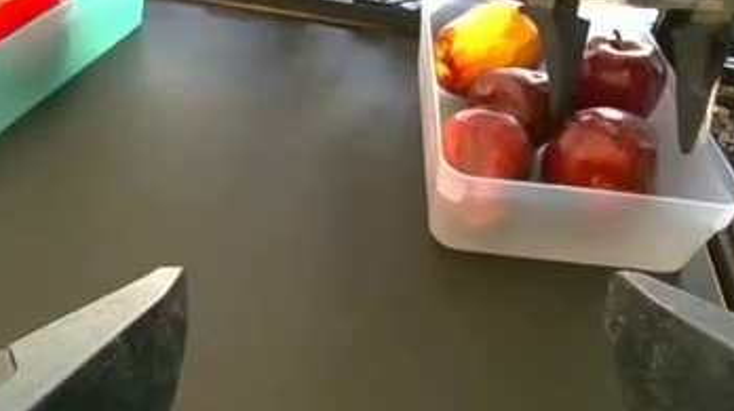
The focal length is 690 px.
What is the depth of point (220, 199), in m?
0.454
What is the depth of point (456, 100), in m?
0.523
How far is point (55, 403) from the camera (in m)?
0.074
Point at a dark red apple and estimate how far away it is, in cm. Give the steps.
Position in the image: (602, 152)
Edge pixels: (553, 142), (656, 154)
Span in pixels = sqrt((656 - 553)^2 + (154 - 142)^2) = 104 px
True span ≈ 6.5 cm
Distance from the camera = focal length * true span / span in pixels = 690 * 6.5 / 104 = 43.1 cm
